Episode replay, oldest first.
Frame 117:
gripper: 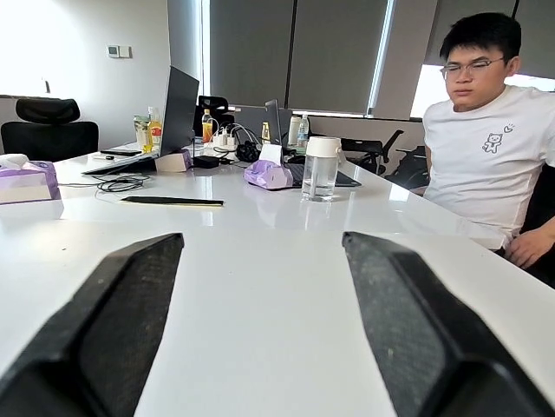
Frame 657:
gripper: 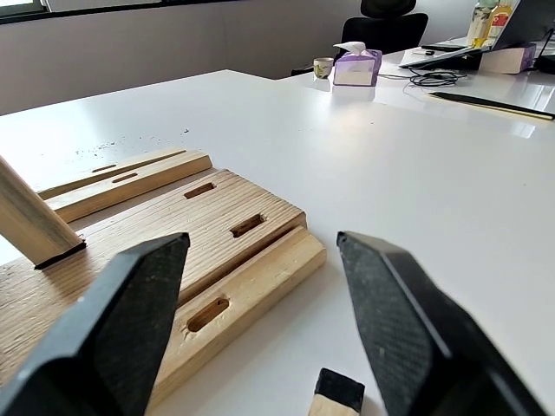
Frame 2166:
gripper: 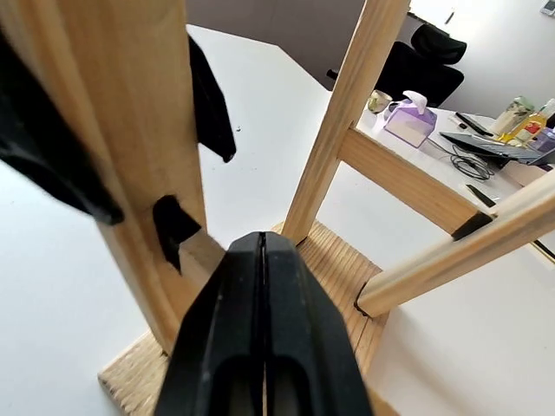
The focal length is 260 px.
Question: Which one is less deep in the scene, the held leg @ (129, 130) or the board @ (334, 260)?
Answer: The held leg.

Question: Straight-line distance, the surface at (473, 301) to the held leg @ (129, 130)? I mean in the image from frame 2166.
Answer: 38.3cm.

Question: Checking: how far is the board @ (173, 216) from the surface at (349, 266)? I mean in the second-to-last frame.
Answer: 18.5cm.

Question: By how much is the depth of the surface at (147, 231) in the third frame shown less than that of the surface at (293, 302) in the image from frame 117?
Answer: 19.3cm.

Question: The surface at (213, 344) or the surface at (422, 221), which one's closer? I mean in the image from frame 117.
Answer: The surface at (213, 344).

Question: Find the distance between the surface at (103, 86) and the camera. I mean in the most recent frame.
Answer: 6.5cm.

